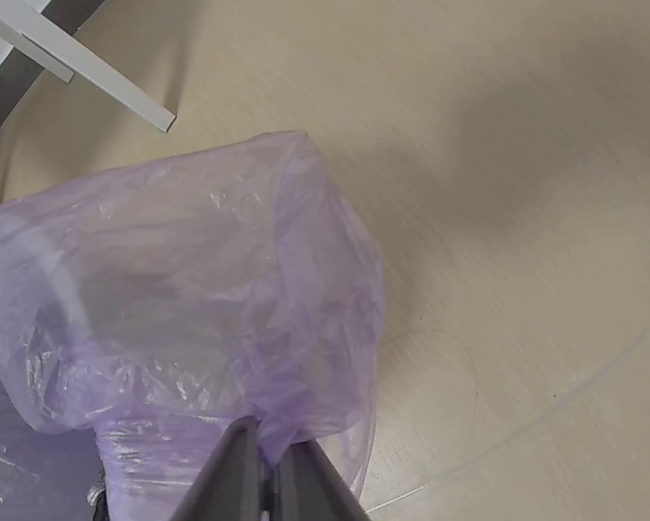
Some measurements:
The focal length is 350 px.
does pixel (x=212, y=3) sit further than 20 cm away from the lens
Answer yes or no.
Yes
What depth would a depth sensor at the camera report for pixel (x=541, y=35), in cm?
Around 29.8 cm
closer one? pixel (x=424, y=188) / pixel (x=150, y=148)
Pixel (x=424, y=188)
